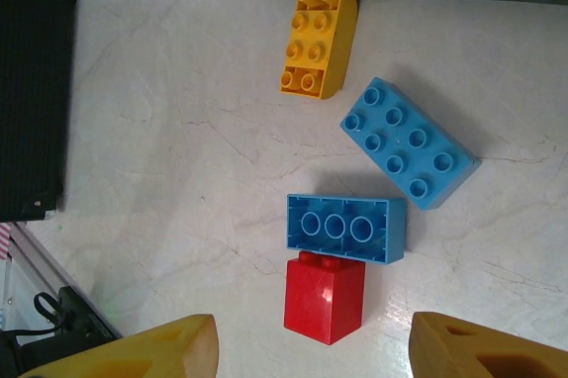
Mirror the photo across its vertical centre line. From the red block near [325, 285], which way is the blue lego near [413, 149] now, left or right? left
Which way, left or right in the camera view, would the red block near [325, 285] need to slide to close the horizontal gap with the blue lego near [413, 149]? right
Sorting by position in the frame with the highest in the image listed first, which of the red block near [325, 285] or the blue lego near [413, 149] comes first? the blue lego
